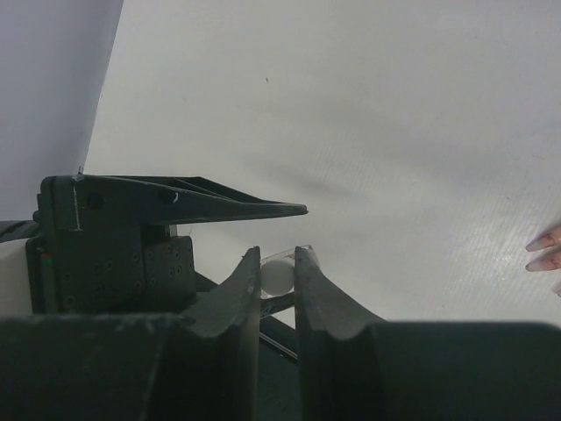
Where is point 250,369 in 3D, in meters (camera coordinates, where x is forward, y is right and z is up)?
(0.073, -0.007, -0.033)

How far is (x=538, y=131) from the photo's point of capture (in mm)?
304

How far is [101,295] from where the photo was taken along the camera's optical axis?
5.99 inches

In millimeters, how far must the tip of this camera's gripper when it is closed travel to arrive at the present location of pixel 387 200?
244

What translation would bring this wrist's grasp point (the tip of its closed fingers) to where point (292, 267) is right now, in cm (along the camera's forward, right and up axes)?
(-0.9, 0.6, -0.4)

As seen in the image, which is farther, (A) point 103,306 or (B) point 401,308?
(B) point 401,308

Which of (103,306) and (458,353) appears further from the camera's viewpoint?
(103,306)

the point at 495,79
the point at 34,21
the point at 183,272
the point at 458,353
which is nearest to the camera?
the point at 458,353

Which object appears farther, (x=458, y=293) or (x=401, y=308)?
(x=401, y=308)

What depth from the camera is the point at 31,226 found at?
0.181m

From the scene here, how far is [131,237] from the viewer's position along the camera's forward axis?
17.1 cm

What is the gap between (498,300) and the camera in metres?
0.323

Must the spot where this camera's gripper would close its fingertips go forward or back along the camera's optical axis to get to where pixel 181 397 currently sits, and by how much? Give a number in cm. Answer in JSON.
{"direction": "back", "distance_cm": 11.5}

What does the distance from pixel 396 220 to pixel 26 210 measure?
623 mm

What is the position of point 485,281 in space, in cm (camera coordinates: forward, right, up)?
(32.7, 19.6, -6.4)

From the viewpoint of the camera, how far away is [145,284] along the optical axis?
0.179 metres

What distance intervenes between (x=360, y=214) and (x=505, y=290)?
15.4 cm

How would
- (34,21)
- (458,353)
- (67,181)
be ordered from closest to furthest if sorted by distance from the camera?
1. (458,353)
2. (67,181)
3. (34,21)

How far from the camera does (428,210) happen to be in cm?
34.6

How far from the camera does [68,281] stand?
0.454 ft

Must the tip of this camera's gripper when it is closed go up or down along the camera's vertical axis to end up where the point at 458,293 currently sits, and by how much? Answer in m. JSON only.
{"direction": "down", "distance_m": 0.060}

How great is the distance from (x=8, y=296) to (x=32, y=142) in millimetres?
565

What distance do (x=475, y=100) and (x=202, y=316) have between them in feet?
1.136

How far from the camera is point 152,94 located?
50.1 centimetres

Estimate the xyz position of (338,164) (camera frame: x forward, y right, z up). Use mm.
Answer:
(384, 64, 57)

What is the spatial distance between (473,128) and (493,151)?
28 millimetres

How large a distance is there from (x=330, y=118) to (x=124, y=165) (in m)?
0.336
